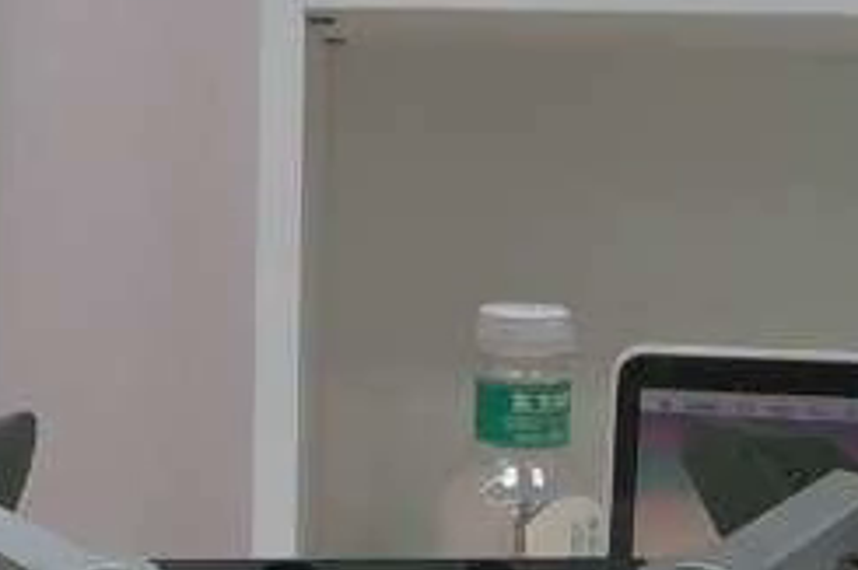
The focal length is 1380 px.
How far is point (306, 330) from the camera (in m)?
0.619
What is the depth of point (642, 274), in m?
0.788
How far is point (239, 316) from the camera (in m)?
0.818
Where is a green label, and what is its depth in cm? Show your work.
Position in the image: (520, 410)
Edges: (478, 412), (569, 412)
Size in pixels = 569 - 478 = 91 px
Physical size ≈ 3.8 cm
Depth = focal length × physical size / size in pixels = 1380 × 3.8 / 91 = 57.6 cm
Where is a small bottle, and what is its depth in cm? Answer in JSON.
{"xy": [520, 498], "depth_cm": 56.5}
